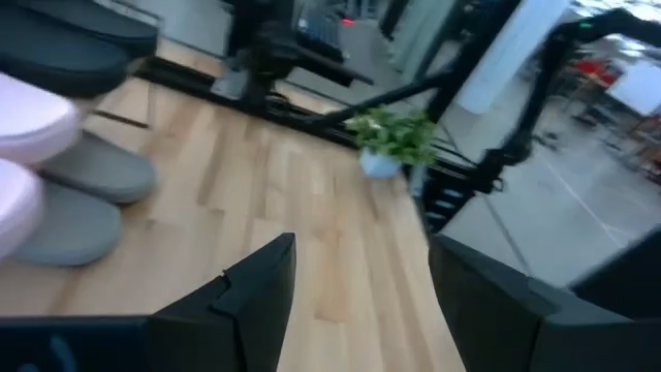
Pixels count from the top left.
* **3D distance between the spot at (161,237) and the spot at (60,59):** 20.9 cm
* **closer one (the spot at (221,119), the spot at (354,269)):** the spot at (354,269)
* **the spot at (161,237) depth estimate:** 40.6 cm
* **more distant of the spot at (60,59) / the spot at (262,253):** the spot at (60,59)
